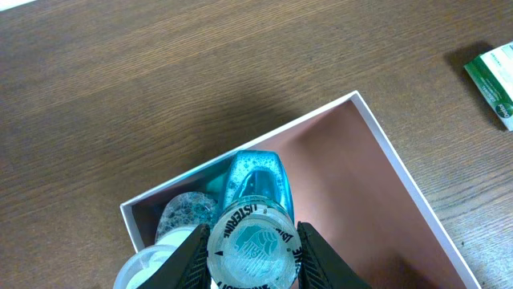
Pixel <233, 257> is 0.192 metres above the tabletop.
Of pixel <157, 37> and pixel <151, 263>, pixel <151, 263> is higher.
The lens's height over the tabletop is 0.275 metres.
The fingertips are 0.175 metres off the tabletop.
